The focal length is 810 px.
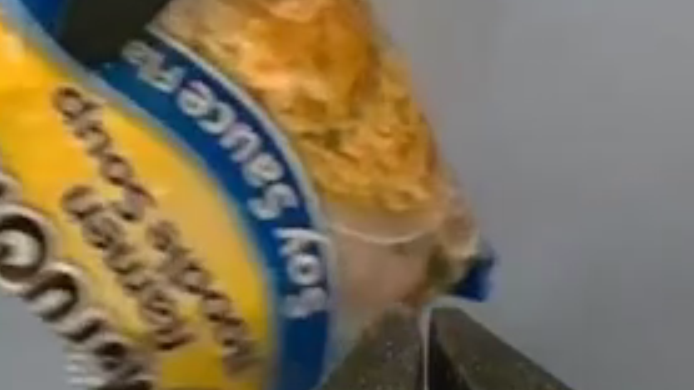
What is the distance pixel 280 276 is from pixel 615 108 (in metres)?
0.160

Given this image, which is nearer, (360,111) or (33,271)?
(33,271)

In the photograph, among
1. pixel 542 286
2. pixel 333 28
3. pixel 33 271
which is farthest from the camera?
pixel 542 286

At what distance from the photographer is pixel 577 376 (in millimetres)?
214

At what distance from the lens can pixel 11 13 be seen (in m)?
0.147

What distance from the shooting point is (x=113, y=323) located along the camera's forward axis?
0.150m

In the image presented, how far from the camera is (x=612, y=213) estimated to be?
24.5 cm

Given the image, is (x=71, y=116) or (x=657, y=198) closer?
(x=71, y=116)

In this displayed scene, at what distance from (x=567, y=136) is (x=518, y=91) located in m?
0.034

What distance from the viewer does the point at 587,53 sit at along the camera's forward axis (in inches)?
11.74

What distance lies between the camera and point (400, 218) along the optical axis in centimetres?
17.2

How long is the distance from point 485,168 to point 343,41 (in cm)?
12.3

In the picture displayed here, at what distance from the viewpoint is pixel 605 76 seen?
0.286 meters

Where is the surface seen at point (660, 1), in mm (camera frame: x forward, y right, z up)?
(302, 117, 72)

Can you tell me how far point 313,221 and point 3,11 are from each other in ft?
0.229

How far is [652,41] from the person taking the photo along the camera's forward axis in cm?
28.9

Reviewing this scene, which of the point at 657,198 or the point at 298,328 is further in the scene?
the point at 657,198

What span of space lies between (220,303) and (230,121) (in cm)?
3.6

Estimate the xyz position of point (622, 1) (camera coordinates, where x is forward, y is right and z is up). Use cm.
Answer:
(31.1, 10.6, 7.4)

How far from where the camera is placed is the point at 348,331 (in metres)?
0.170

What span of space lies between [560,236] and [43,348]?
19.5 cm

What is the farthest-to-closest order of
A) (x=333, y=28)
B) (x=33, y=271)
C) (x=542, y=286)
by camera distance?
(x=542, y=286) → (x=333, y=28) → (x=33, y=271)

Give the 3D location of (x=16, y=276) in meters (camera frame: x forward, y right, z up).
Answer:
(0.144, -0.059, -0.014)
